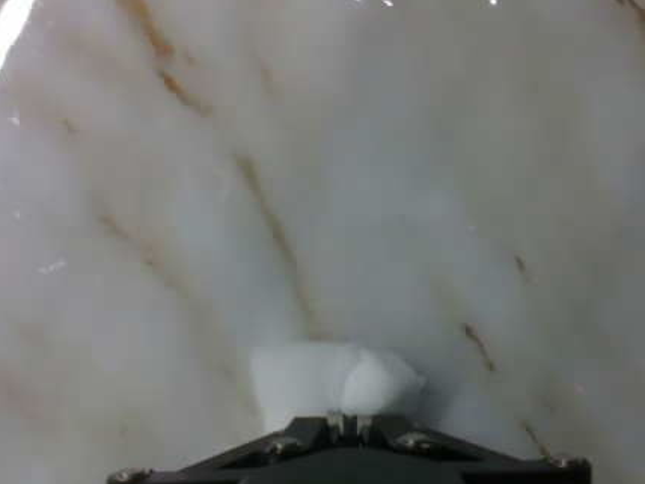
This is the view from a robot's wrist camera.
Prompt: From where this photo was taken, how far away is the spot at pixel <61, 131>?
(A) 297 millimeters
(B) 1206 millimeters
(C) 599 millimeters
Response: A

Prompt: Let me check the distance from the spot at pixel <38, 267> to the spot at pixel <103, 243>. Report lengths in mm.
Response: 31 millimeters

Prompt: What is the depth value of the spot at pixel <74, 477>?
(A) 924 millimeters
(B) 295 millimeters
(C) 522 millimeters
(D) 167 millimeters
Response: B

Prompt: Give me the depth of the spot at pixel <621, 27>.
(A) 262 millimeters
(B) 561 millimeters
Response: A

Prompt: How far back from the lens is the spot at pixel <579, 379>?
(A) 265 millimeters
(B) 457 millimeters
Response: A

